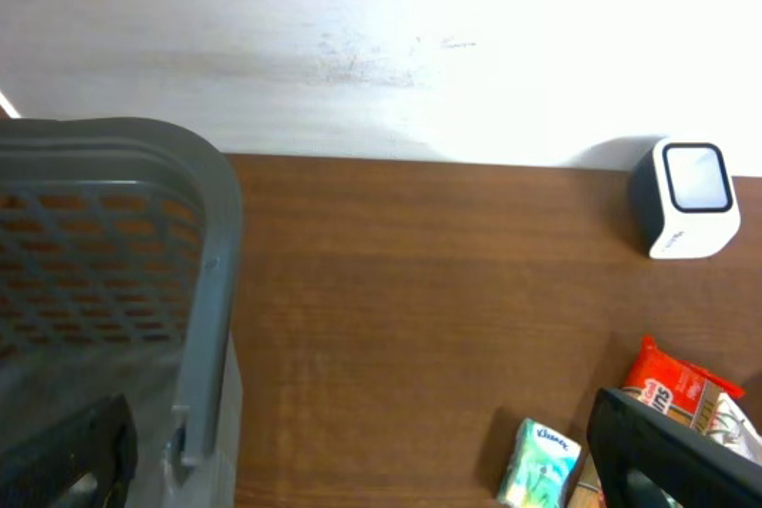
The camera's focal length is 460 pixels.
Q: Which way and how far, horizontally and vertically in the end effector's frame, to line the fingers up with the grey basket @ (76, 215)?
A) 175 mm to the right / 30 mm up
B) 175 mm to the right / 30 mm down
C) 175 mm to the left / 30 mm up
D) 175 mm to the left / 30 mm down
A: D)
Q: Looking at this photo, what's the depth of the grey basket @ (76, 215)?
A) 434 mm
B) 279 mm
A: B)
